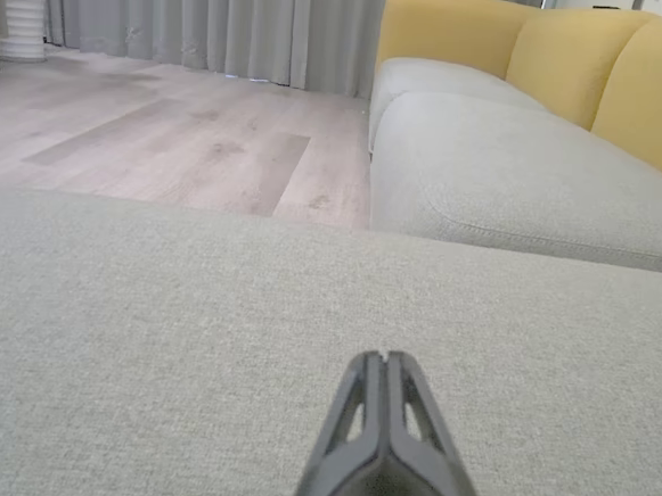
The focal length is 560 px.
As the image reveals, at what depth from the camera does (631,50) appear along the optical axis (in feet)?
4.87

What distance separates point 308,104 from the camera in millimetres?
3178

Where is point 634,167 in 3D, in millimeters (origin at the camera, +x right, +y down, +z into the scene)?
(560, -151, 1006)

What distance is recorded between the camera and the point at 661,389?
0.28 meters

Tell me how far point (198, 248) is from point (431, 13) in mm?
2657

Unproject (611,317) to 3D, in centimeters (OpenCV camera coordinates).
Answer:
(18.4, 4.5, 34.8)

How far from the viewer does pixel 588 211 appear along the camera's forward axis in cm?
69.9

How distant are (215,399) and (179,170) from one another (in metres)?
1.62

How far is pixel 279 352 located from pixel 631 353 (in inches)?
8.05

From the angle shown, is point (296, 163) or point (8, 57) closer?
point (296, 163)

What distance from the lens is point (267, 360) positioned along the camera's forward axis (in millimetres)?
266

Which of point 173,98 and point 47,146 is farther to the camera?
point 173,98

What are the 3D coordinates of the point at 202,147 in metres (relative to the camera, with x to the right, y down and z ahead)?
(-0.446, -0.348, 2.063)

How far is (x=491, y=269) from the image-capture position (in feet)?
1.36

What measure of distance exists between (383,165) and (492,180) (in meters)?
0.45

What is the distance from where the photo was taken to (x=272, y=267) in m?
0.36

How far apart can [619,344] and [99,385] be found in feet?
0.93

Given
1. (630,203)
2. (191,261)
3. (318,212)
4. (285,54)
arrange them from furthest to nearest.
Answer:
(285,54) > (318,212) > (630,203) > (191,261)

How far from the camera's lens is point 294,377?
0.26 metres

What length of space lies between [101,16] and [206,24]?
63.3cm

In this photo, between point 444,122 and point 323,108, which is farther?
point 323,108

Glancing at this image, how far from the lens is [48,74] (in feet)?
9.37

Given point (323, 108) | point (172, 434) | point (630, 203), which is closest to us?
point (172, 434)
